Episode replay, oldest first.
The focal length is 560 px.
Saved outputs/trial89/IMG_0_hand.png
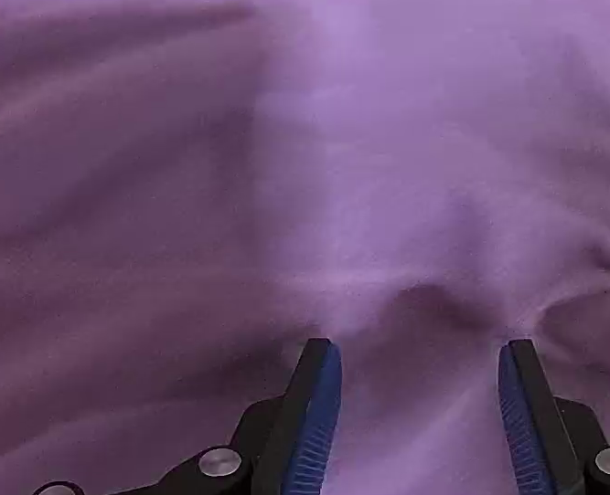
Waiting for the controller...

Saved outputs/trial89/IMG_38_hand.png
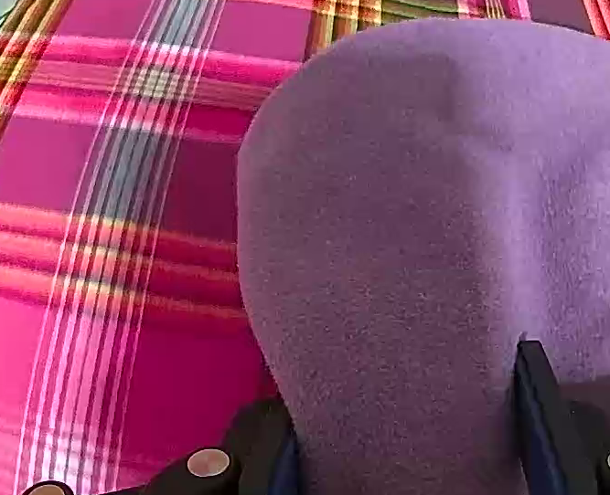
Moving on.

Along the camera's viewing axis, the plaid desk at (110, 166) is 19.1 cm out.
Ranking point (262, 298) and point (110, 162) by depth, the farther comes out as point (110, 162).
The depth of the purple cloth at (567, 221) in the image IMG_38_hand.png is 11.7 cm.
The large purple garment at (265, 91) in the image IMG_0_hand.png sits 14.9 cm from the camera.
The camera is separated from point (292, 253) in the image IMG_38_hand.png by 10.9 cm.
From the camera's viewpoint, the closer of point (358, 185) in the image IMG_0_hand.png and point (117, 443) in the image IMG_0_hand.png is point (117, 443) in the image IMG_0_hand.png.
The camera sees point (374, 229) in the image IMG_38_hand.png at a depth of 10.7 cm.
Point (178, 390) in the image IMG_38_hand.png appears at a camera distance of 16.1 cm.
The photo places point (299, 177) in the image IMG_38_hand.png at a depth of 11.4 cm.
